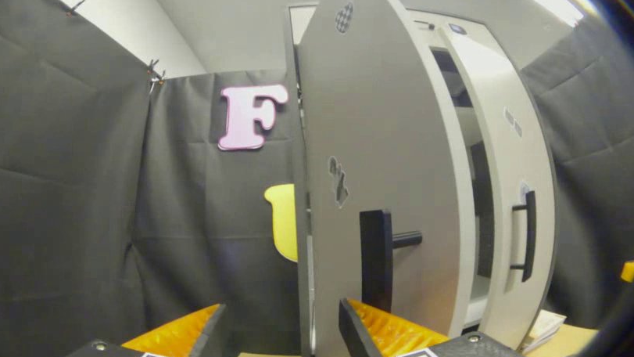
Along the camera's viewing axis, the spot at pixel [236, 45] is 95.1 inches out.
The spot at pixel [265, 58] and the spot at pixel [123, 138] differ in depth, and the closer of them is the spot at pixel [123, 138].
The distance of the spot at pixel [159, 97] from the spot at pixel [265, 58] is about 86.1 inches.
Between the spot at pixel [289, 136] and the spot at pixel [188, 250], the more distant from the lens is the spot at pixel [289, 136].
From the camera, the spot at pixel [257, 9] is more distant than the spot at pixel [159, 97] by 36.5 inches.
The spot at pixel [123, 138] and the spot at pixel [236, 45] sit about 90.6 inches from each other.
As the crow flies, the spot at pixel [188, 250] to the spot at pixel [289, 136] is 25.0 inches.
